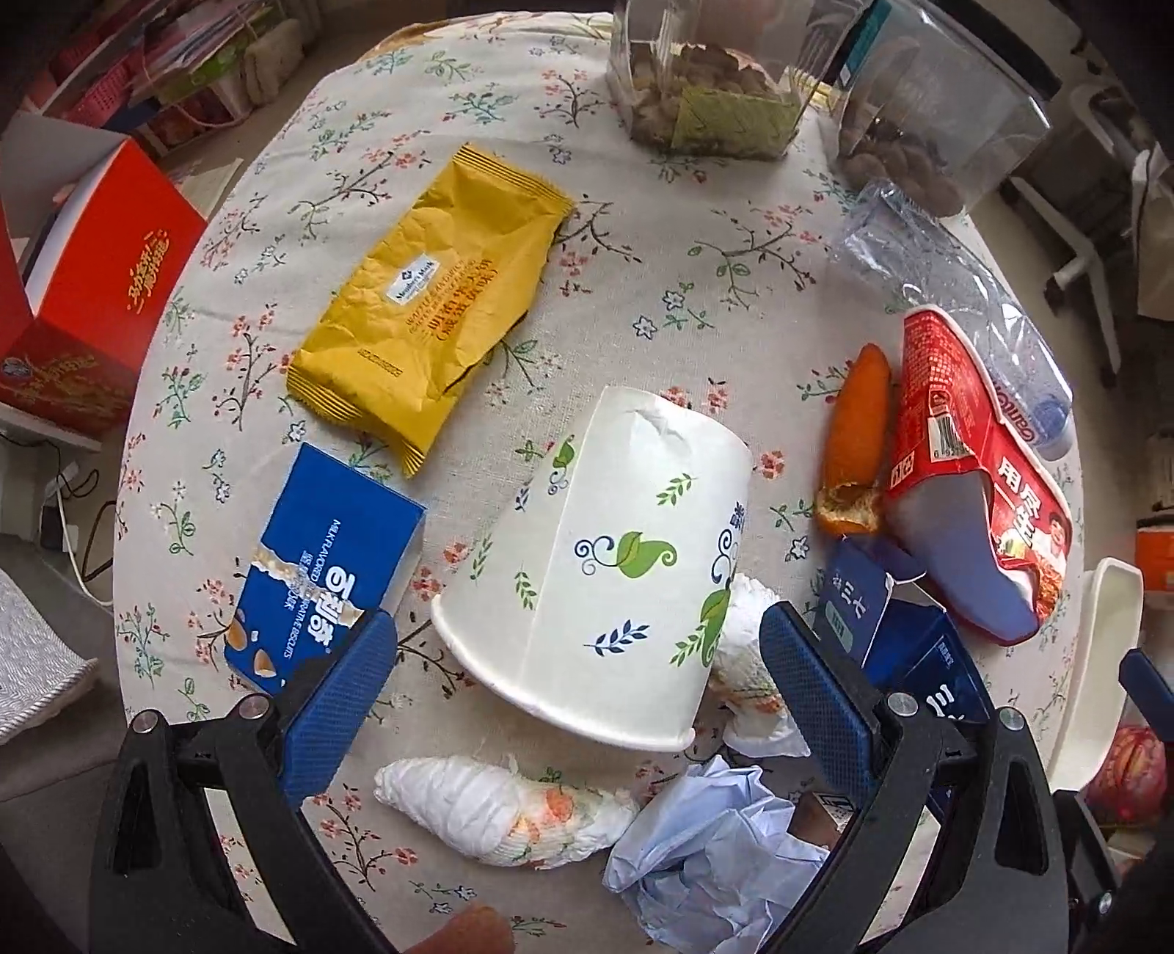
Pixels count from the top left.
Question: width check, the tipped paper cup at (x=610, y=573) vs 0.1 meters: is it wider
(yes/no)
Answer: no

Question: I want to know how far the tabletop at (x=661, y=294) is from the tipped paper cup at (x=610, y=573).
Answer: Straight line: 11.9 centimeters.

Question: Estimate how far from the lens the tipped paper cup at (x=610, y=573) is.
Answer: That's 9.8 centimeters.

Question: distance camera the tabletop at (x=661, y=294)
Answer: 16.5 centimeters.

